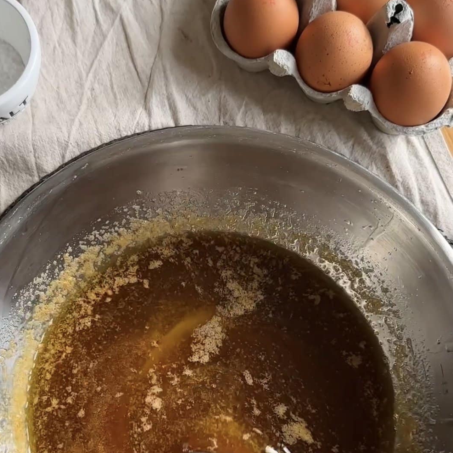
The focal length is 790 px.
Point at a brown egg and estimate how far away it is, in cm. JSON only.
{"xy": [334, 52], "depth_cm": 42.2}
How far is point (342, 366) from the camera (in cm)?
43.7
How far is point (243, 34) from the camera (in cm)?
43.7
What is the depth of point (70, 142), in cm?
45.1
